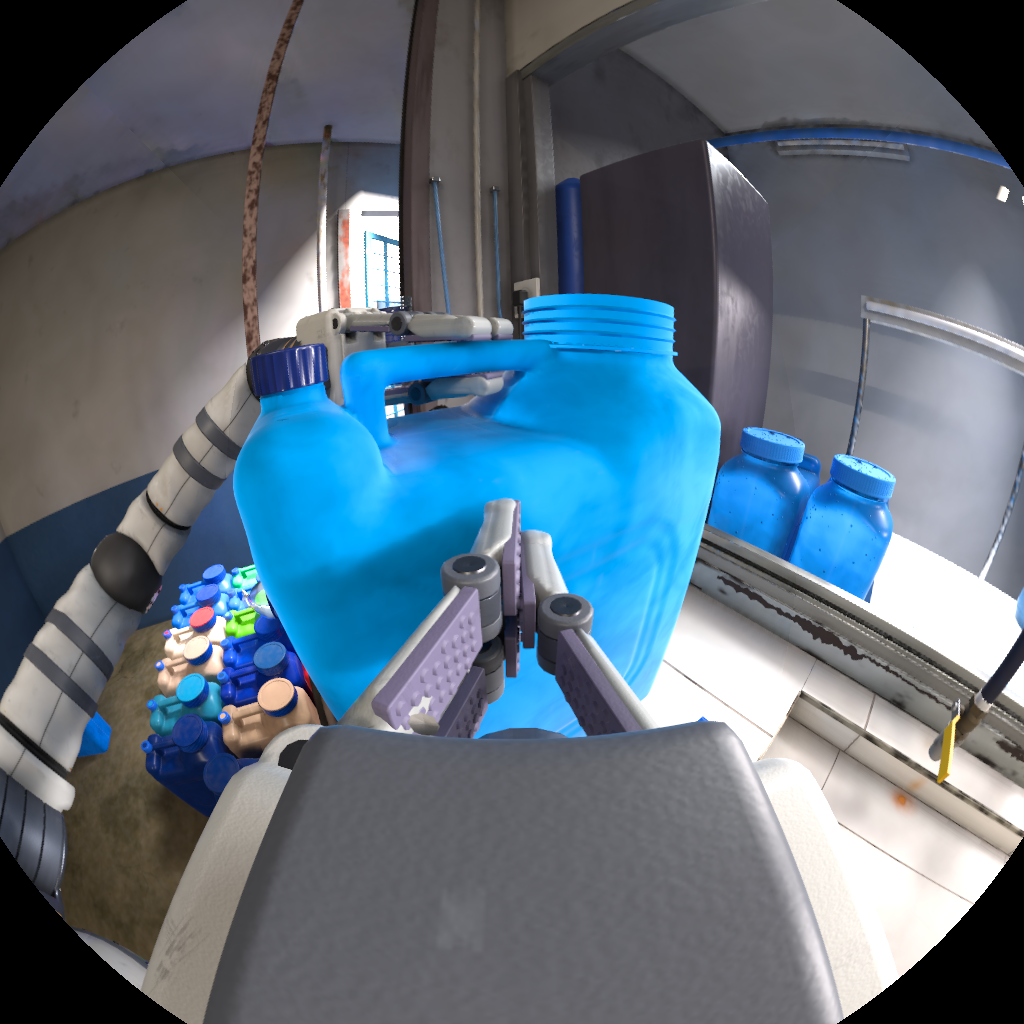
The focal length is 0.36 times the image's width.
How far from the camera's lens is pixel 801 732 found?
317 millimetres

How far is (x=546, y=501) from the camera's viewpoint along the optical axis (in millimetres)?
155

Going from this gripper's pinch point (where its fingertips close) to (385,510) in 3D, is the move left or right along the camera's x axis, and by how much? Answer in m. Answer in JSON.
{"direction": "left", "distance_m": 0.047}

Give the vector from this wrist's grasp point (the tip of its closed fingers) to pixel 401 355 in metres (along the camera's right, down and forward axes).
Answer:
(-0.057, -0.099, 0.033)

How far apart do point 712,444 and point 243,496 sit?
10.45 inches

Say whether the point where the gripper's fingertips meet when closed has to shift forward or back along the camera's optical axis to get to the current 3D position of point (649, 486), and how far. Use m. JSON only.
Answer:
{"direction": "forward", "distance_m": 0.062}

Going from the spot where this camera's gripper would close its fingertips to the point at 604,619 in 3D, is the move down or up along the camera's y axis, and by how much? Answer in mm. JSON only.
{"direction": "down", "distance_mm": 48}

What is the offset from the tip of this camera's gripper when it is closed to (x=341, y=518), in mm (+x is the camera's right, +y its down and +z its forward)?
(-59, -19, -18)

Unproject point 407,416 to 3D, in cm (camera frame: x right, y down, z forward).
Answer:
(-7.4, -6.7, 24.4)

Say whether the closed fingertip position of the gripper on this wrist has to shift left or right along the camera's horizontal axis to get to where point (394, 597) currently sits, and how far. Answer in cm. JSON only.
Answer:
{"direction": "left", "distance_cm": 4.6}

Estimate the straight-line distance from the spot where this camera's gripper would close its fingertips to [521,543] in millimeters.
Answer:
10

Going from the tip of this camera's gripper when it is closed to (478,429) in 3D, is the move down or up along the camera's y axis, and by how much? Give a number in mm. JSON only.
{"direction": "up", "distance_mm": 67}

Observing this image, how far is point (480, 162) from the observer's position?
54.9 centimetres

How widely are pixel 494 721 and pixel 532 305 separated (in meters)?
0.269

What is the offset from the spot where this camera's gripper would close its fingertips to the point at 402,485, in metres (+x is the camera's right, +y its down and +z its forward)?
(-0.043, -0.031, 0.001)

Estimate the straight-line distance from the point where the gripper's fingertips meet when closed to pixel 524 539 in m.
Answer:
0.012

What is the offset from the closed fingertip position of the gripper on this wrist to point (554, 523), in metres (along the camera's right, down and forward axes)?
(0.016, -0.016, 0.030)

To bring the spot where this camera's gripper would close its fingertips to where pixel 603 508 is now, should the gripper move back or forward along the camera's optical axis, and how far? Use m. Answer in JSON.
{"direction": "forward", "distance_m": 0.046}

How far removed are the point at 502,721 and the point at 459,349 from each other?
0.730 ft

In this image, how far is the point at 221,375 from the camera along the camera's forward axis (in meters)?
1.356
